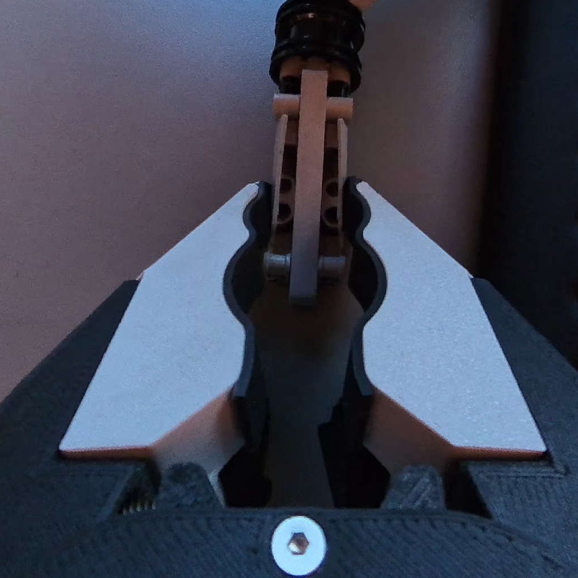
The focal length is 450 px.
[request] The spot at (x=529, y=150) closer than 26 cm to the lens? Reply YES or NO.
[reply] YES
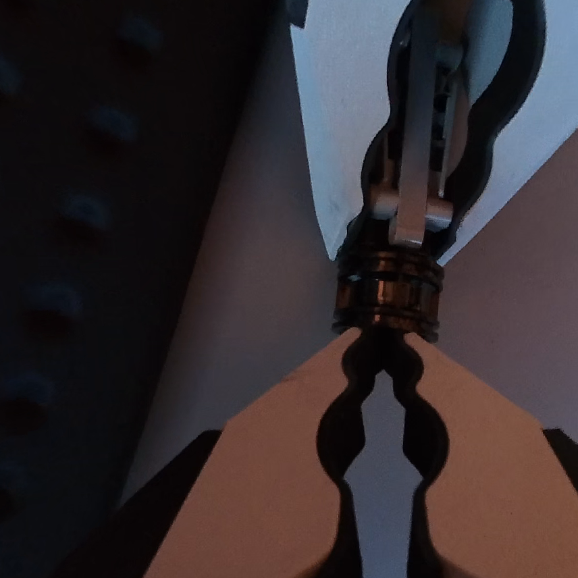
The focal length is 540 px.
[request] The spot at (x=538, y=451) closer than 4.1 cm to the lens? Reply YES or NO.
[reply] NO
